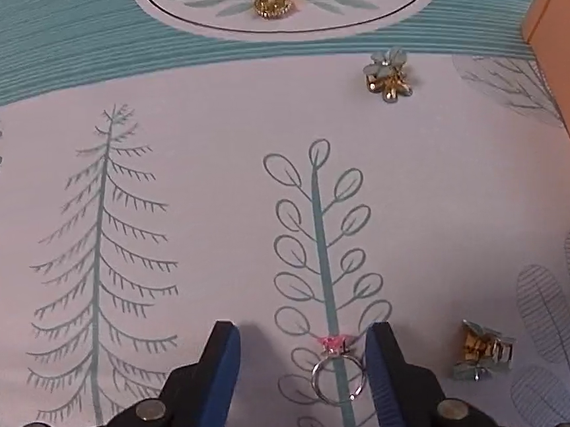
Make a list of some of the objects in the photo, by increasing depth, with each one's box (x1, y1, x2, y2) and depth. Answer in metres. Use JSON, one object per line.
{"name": "small hair claw clip", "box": [452, 320, 515, 381], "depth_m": 0.112}
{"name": "small hair claw clip", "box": [364, 48, 412, 103], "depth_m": 0.167}

